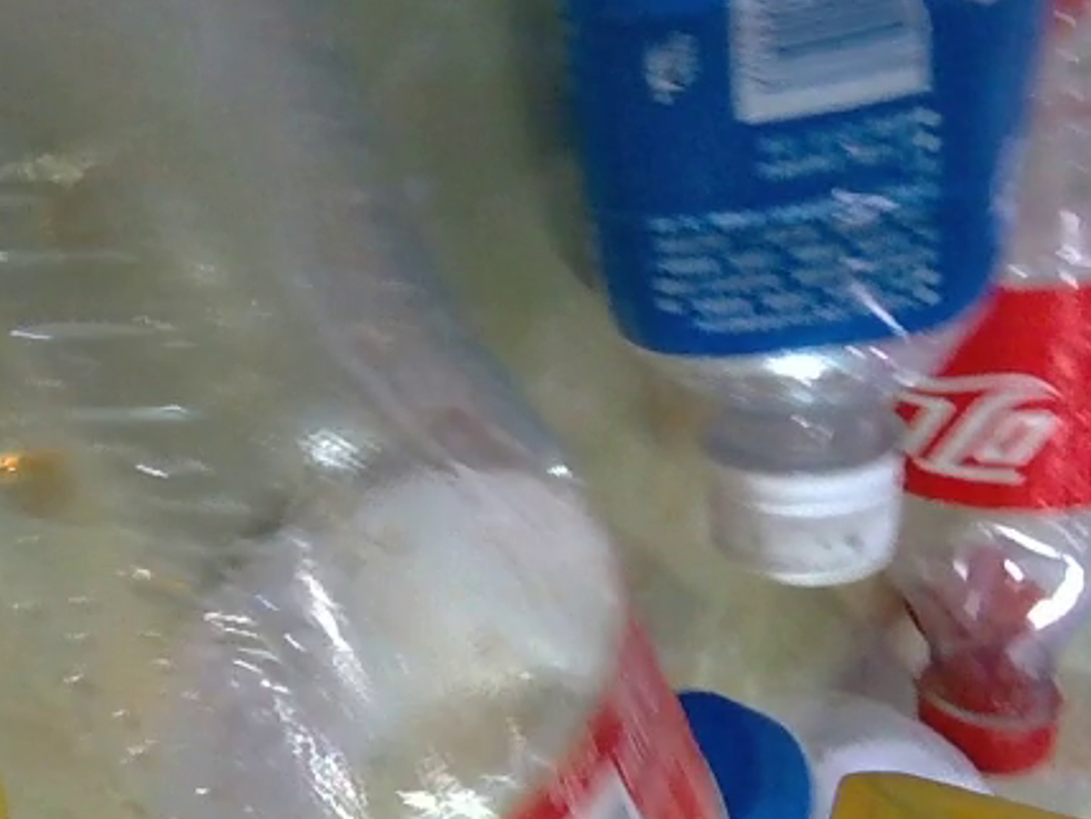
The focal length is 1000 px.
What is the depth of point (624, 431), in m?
0.187
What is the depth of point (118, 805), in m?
0.140
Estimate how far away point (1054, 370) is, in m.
0.178
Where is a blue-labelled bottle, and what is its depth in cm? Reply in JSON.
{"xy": [787, 67], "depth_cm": 11.7}
